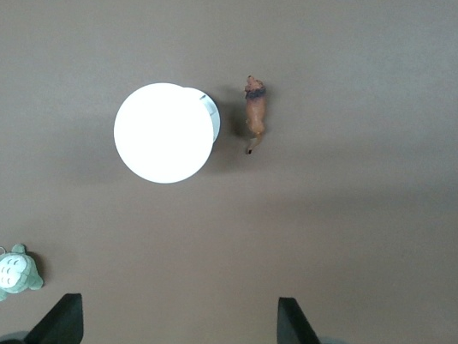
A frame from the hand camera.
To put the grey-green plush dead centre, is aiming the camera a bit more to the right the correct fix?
No
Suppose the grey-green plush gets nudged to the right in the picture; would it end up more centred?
Yes
